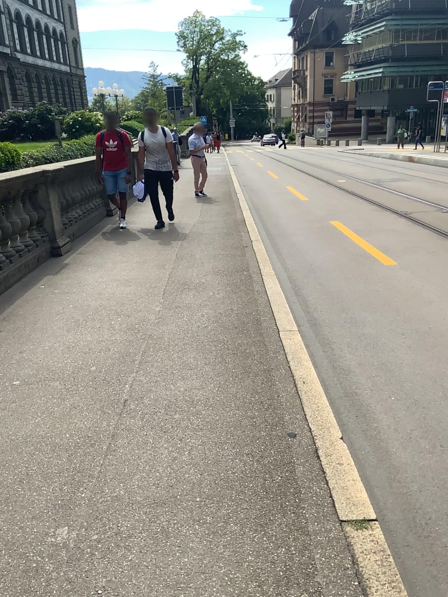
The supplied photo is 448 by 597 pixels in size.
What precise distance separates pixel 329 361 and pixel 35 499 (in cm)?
212

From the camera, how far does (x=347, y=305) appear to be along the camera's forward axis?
14.7 ft

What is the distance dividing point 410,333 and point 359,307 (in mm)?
650

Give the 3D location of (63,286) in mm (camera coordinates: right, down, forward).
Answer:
(-1550, -49, 4805)

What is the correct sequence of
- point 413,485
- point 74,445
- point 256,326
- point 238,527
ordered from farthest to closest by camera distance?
1. point 256,326
2. point 74,445
3. point 413,485
4. point 238,527

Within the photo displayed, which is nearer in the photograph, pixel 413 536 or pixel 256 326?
pixel 413 536

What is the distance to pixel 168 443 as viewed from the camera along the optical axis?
95.2 inches

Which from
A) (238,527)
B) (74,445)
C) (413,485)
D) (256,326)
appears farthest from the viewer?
(256,326)

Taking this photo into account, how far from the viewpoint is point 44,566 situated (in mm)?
1743

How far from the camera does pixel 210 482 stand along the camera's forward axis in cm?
214

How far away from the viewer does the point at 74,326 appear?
386 cm

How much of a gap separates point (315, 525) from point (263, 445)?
1.76ft

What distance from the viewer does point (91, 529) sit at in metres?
1.89

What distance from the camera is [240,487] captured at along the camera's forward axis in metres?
2.11

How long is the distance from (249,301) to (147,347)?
4.27 feet

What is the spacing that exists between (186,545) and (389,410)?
4.92 feet

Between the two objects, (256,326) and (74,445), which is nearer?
(74,445)

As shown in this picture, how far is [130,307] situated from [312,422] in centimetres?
215

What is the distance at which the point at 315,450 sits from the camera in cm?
235

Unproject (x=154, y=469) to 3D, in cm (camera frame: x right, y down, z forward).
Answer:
(-31, 80, 223)

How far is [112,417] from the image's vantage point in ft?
8.63

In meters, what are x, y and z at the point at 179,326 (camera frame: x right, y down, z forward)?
(-0.34, 0.27, 3.84)
